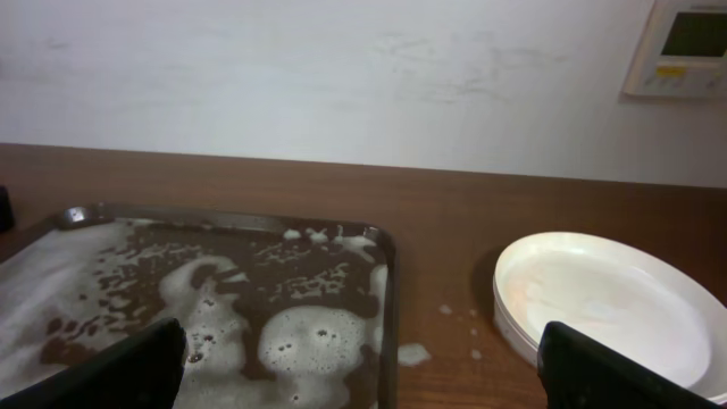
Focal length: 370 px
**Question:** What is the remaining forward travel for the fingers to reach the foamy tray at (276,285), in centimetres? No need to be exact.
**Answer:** 22

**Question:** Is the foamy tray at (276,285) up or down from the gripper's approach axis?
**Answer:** down

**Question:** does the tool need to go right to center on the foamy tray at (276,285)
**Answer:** No

